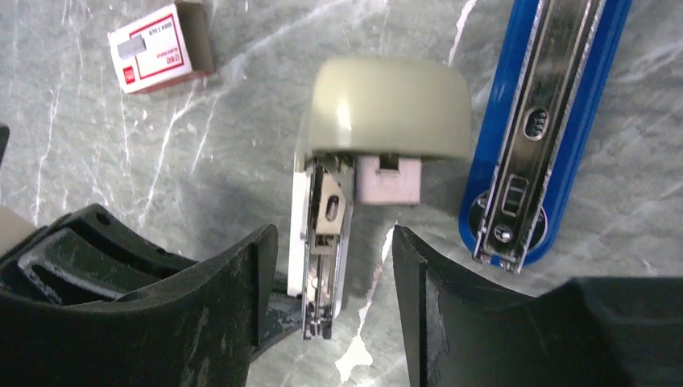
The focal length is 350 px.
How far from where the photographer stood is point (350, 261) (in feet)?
0.620

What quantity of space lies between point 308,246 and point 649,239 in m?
0.130

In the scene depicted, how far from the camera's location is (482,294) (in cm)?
7.3

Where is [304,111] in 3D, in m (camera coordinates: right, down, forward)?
(-0.022, -0.041, 0.179)

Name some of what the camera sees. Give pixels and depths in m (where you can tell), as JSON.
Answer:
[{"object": "blue stapler", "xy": [486, 181]}, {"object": "red-and-white staple box", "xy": [157, 48], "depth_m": 0.196}, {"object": "bright metal channel", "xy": [322, 266], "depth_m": 0.160}]

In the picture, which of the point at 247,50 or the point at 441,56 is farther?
the point at 247,50

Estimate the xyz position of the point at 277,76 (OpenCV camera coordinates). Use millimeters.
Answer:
(-37, -60, 182)

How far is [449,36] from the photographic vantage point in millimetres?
138

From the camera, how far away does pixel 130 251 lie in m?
0.163

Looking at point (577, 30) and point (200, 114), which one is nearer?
point (577, 30)

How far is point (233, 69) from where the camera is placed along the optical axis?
19.5 centimetres

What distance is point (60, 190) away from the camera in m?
0.334

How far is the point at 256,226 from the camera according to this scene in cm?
21.6

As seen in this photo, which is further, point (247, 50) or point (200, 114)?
point (200, 114)

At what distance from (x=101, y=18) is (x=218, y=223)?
0.165 meters

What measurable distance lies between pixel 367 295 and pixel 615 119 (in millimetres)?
135

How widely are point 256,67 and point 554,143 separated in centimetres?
14.8

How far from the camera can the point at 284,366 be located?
23.7cm
